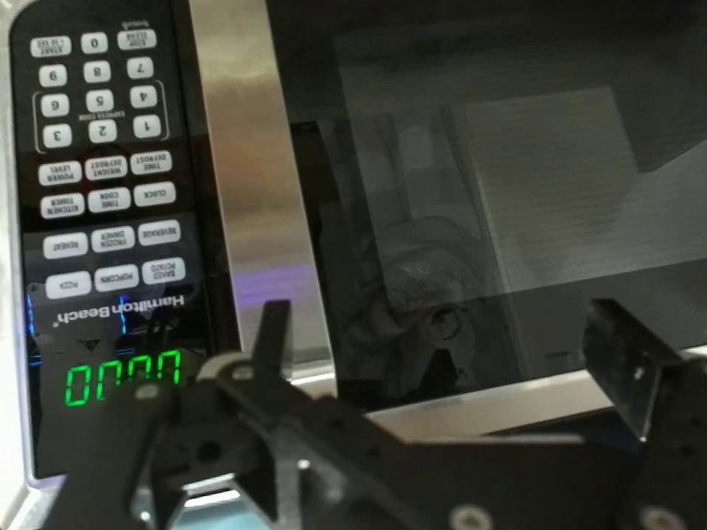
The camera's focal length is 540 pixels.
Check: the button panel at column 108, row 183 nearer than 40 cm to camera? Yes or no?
yes
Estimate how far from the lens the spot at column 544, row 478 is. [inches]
I'd say 3.5 in.
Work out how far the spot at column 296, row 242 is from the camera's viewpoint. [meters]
Somewhere near 0.194 m.
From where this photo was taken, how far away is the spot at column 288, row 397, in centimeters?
10.3 cm, roughly.
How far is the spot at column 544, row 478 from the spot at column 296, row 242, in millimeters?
125 mm
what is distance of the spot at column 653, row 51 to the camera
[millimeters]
It's about 290 mm away.
